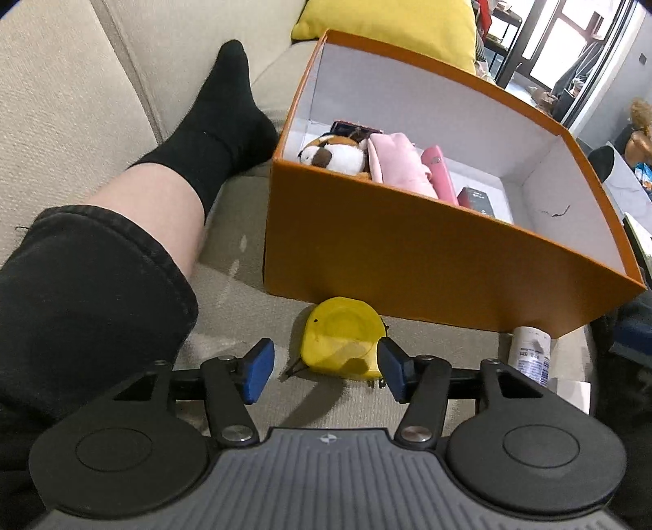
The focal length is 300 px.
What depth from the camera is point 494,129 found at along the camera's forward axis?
10.59 inches

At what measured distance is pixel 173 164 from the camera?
195mm

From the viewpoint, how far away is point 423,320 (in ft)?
0.714

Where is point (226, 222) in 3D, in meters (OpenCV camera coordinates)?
(-0.082, -0.042, 0.237)

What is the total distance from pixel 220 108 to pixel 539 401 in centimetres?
32.6

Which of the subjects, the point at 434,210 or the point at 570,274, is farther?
the point at 570,274

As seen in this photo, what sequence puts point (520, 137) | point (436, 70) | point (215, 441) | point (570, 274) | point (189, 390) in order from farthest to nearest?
point (520, 137) > point (436, 70) > point (570, 274) > point (189, 390) > point (215, 441)

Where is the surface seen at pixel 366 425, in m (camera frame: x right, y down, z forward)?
(0.025, 0.096, 0.175)

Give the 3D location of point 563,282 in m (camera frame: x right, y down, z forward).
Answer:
(0.148, 0.005, 0.148)

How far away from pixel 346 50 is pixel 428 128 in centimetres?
12.2

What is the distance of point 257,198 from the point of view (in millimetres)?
259

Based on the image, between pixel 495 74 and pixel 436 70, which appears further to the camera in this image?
pixel 495 74

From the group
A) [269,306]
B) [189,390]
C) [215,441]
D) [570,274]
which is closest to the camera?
[215,441]

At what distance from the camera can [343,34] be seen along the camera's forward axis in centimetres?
20.9

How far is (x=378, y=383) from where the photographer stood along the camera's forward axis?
0.189 m

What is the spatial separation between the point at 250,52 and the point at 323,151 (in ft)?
1.105

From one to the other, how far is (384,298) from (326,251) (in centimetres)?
6.0

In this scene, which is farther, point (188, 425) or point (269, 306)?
point (269, 306)

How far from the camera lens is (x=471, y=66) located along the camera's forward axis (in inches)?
20.70

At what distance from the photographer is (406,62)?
0.226 meters

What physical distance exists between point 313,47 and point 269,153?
1.327 feet

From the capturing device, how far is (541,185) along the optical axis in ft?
0.943

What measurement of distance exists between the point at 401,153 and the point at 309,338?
0.127 metres
